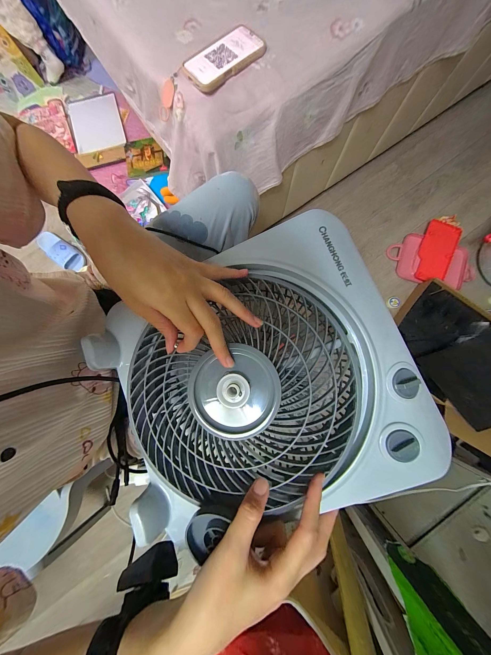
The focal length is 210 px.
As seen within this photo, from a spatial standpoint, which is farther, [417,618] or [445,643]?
[417,618]

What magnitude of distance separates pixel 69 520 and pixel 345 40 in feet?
4.193

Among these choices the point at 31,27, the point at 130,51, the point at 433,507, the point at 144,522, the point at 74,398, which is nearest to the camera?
the point at 144,522

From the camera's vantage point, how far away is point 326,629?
1.171 feet

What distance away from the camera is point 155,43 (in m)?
0.431

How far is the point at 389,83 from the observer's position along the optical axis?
54.2 centimetres

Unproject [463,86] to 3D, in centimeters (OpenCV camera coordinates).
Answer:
(82.6, -91.1, 80.5)

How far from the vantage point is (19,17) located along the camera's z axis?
0.798 meters

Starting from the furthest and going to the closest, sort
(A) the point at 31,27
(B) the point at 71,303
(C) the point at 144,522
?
(A) the point at 31,27, (B) the point at 71,303, (C) the point at 144,522

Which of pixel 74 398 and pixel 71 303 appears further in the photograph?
pixel 71 303

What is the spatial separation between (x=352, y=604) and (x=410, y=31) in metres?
1.157

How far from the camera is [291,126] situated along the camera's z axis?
1.580 ft

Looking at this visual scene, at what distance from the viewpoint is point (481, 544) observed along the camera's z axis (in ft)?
1.521

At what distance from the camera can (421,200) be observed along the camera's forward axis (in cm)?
91.0

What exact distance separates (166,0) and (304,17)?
0.906 feet

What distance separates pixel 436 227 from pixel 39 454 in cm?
129.7

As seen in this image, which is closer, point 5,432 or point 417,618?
point 5,432

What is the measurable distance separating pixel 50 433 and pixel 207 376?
0.174 metres

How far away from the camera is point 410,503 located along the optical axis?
62.7 cm

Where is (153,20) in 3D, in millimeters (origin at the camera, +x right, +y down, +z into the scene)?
(-186, -624, 432)

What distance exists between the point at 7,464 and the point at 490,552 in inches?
33.18

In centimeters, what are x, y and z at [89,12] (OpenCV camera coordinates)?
(-36.7, -74.3, 50.1)

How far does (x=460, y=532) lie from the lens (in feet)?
1.652
